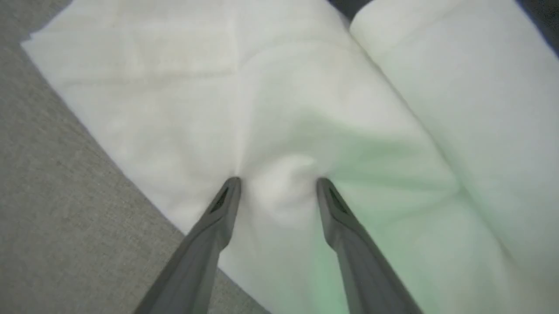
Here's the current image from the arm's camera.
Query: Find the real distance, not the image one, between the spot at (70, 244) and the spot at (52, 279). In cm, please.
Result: ~2 cm
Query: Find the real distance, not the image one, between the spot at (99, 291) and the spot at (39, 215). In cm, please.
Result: ~5 cm
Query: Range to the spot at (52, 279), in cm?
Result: ~10 cm
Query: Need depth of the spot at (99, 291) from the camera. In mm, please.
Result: ~102 mm
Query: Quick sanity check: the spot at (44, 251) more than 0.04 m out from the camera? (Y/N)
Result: Y
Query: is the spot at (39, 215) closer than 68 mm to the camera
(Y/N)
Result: N
